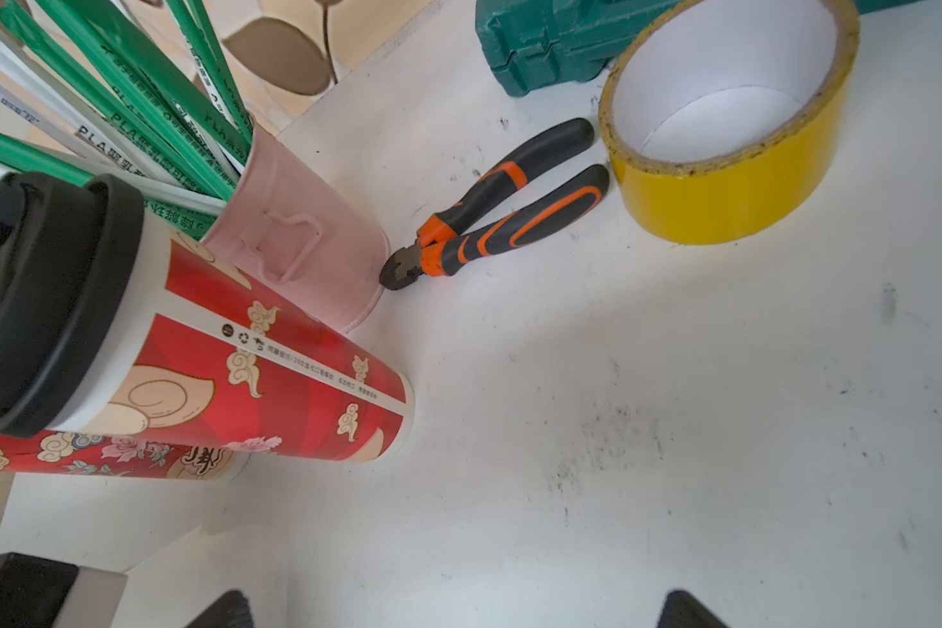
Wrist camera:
Consider two claims. First: the black lid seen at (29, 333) is farther from the lens than the yellow tape roll. Second: the yellow tape roll is farther from the lens than the black lid. Which one is wrong, the first claim or the second claim?
1: the first claim
2: the second claim
1

In a mirror-image copy of the picture, is the yellow tape roll farther left than the black lid?
1: no
2: yes
2

To start with the leftmost of the two items in the image, which should the arm pick up, the black lid or the yellow tape roll?
1: the black lid
2: the yellow tape roll
1

With +z pointing forward from the camera, does the black lid have the greater z coordinate compared with the yellow tape roll?
1: yes
2: no
2

